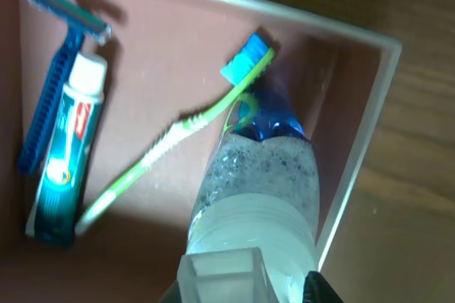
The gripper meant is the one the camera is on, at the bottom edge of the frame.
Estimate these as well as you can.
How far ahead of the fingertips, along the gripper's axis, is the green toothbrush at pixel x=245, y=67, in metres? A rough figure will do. ~0.13m
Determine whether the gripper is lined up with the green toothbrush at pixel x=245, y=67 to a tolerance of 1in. No
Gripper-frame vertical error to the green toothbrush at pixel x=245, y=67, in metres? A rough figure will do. Up 0.05m
